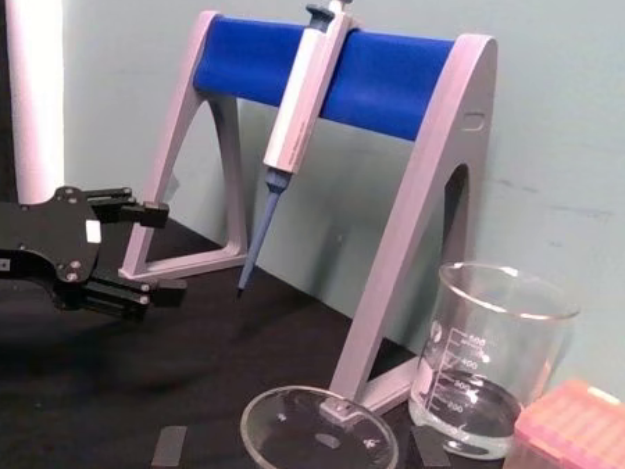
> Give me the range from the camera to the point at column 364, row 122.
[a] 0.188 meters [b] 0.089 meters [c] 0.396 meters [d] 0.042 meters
[c] 0.396 meters
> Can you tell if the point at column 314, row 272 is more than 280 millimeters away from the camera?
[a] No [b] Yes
[b] Yes
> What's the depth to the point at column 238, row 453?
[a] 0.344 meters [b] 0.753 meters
[a] 0.344 meters
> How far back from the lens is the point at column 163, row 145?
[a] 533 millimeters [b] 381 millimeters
[a] 533 millimeters
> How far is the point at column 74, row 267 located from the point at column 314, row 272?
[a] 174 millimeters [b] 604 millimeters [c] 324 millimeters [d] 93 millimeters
[c] 324 millimeters
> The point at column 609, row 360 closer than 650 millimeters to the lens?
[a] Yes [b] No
[a] Yes
